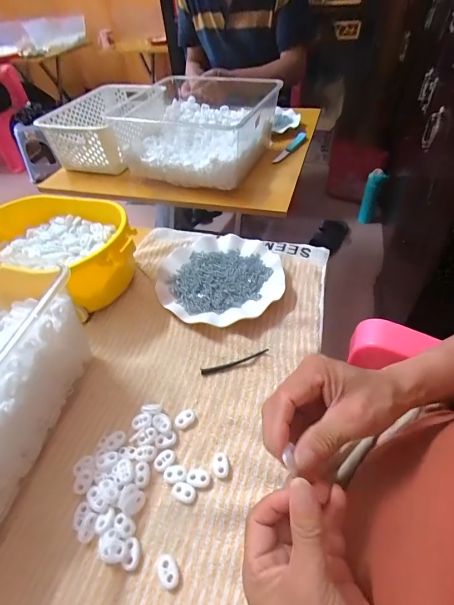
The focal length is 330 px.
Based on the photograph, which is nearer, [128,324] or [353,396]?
[353,396]

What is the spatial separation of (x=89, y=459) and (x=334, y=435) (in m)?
0.242

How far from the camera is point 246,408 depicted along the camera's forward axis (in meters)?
0.361

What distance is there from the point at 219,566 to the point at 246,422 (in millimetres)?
123

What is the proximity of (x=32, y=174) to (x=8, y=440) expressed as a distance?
2.058 meters

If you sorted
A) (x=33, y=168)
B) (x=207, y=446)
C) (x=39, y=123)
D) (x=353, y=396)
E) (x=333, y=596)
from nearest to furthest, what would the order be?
(x=333, y=596)
(x=353, y=396)
(x=207, y=446)
(x=39, y=123)
(x=33, y=168)

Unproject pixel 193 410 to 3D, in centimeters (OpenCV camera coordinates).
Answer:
(-3.7, 12.1, 36.6)

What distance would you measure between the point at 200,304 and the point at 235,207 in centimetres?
29.5

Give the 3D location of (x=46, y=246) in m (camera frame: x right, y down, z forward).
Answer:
(-0.269, -0.083, 0.484)

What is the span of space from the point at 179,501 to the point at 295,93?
1.394 metres

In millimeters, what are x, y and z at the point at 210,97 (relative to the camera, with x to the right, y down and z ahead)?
(-54, -669, 1061)

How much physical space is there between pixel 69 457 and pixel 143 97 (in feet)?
2.962

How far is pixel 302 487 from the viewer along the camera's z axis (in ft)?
0.745

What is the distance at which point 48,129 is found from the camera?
2.447 ft

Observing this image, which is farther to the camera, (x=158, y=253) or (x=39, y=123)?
(x=39, y=123)

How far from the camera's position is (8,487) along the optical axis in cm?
29.1

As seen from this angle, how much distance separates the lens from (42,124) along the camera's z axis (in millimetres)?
741

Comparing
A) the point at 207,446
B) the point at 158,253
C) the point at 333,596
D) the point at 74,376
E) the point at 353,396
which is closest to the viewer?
the point at 333,596

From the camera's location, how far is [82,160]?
782 millimetres

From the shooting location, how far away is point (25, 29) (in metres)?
2.067

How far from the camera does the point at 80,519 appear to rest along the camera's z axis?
298 mm

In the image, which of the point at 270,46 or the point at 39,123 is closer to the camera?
the point at 39,123

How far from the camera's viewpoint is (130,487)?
0.308 metres
